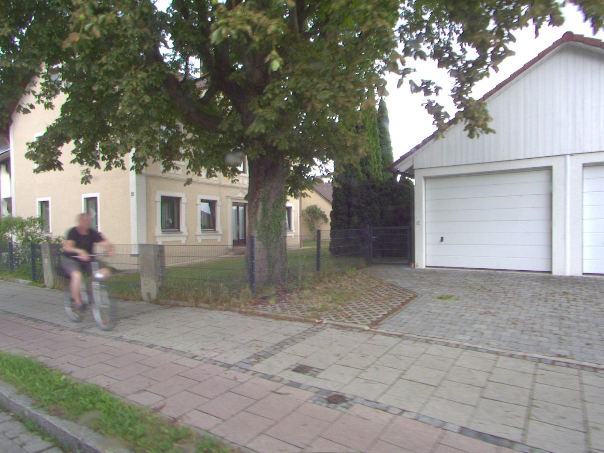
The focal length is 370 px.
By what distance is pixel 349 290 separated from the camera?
23.9 feet

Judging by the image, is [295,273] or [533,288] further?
[295,273]

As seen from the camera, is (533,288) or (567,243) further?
(567,243)

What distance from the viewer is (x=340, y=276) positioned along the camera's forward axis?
858 cm

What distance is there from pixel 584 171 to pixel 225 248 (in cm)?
1400

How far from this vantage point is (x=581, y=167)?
7.42 m

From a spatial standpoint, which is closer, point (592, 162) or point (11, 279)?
point (592, 162)

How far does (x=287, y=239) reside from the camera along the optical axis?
810 cm

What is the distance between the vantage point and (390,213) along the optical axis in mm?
13256

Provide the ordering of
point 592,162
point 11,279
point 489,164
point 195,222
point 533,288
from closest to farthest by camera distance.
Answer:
point 533,288
point 592,162
point 489,164
point 11,279
point 195,222

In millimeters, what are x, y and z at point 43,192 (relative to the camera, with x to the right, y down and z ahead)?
(-11628, -1453, 17496)

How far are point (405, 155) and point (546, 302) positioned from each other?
4.73 m

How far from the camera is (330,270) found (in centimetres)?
892

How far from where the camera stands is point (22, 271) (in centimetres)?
1160

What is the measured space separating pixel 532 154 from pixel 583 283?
2812 mm

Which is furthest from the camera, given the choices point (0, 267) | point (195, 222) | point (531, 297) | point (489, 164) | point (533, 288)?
point (195, 222)

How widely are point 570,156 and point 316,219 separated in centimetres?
2259

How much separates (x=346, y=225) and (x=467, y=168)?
6099mm

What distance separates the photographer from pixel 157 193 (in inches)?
575

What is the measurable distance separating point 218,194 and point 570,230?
13699mm

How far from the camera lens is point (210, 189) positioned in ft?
55.4

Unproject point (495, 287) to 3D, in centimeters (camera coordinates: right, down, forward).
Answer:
(373, 113, 693)

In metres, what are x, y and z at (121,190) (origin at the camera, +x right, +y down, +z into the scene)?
(-6.76, -1.28, 14.39)
